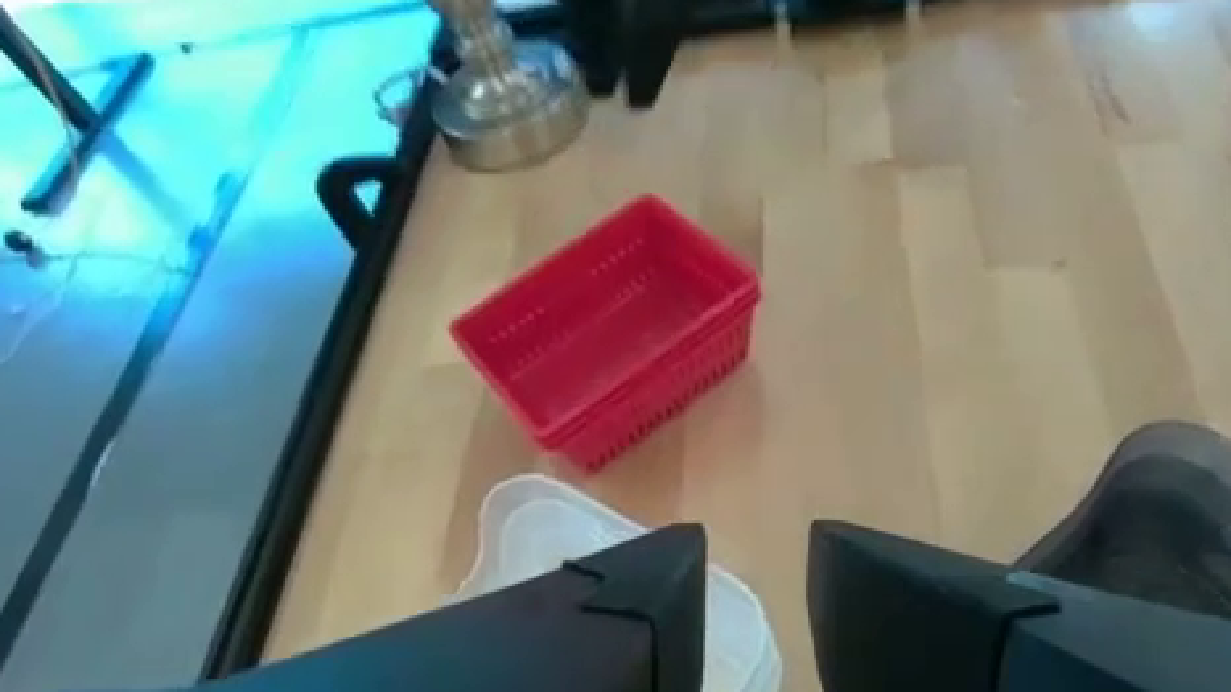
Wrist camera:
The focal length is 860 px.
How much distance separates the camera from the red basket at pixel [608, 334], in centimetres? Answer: It's roughly 56.3 centimetres from the lens.
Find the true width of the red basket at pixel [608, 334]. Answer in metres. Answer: Around 0.165 metres across.
